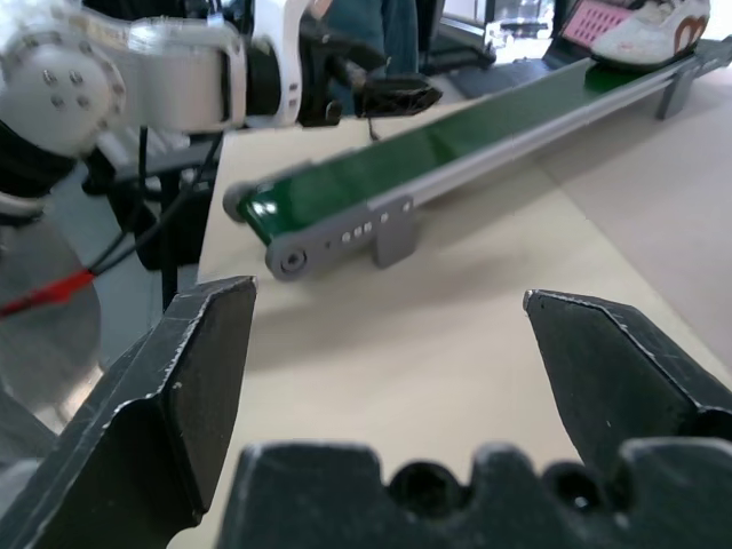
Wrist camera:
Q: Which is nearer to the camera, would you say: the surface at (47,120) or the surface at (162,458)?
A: surface at (162,458)
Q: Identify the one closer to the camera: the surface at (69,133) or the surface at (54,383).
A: surface at (69,133)
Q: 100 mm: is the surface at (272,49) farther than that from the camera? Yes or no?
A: yes
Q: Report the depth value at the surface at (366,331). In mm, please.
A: 346
